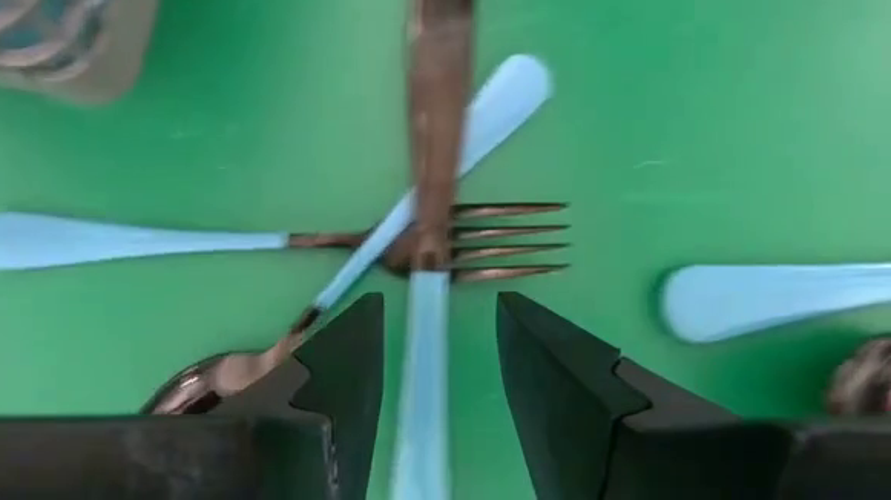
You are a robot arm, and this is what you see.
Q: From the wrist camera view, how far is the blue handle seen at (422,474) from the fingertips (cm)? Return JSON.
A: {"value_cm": 5.3}
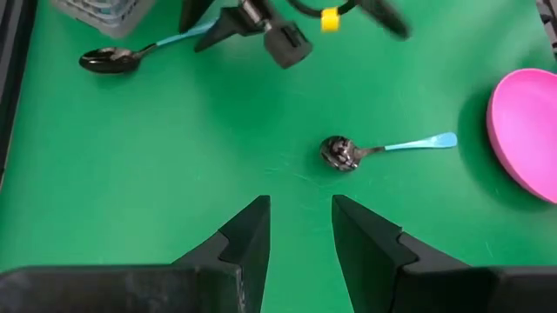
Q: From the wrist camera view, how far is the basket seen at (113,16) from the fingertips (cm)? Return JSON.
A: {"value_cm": 29.3}
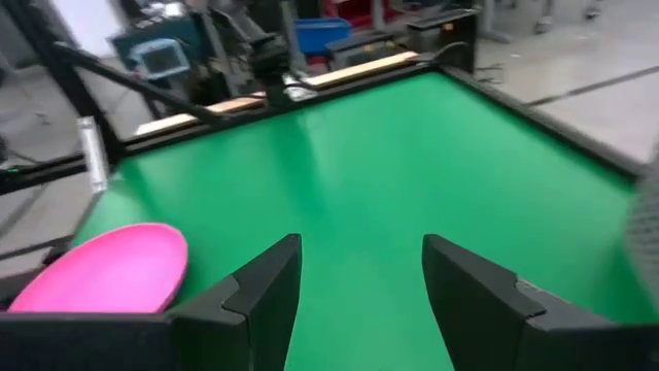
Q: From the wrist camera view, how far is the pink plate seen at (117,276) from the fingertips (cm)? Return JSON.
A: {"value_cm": 42.0}
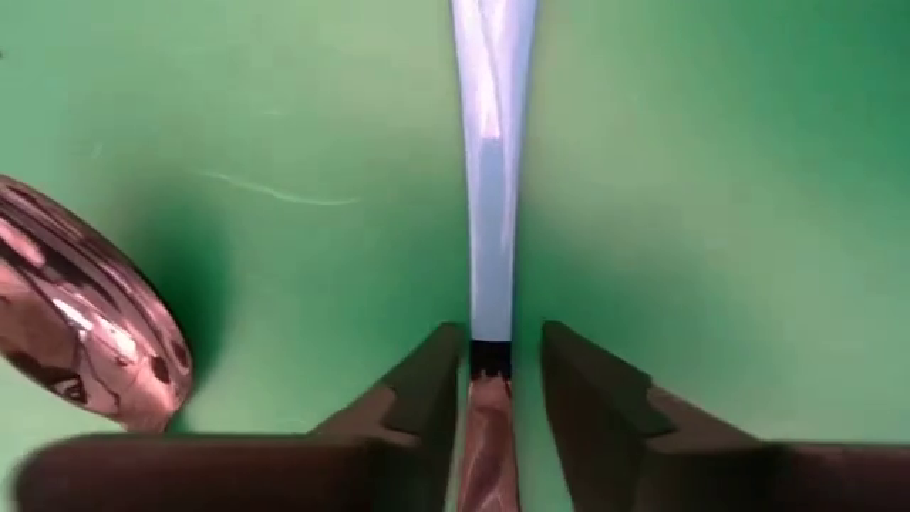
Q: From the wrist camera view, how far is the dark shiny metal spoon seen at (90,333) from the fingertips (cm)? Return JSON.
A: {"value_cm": 8.8}
